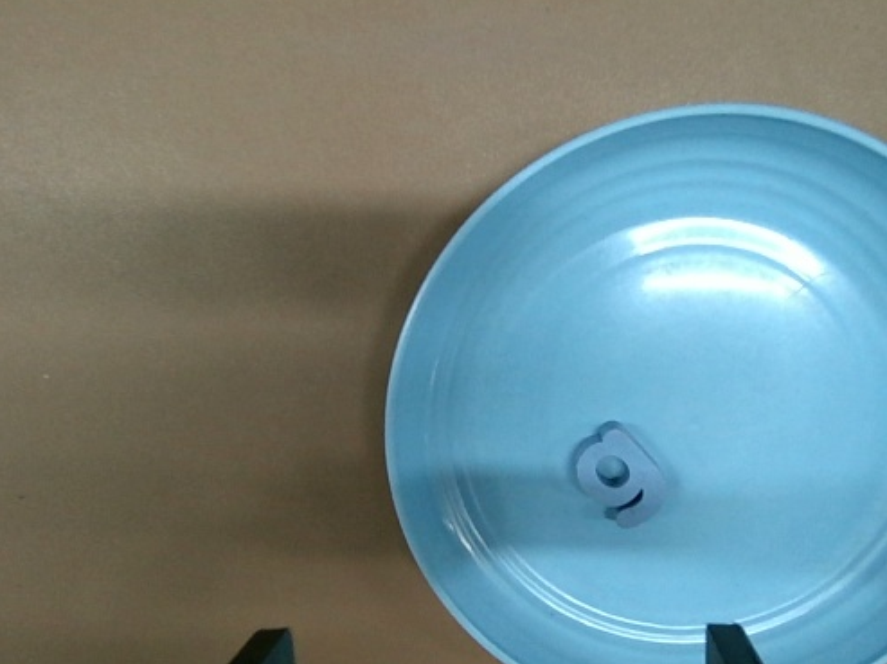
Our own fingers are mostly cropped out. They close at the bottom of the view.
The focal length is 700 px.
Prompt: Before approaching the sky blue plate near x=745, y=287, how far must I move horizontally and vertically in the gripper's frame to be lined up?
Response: Go 75 mm right and 82 mm up.

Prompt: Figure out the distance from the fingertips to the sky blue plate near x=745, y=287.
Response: The sky blue plate near x=745, y=287 is 130 mm away.

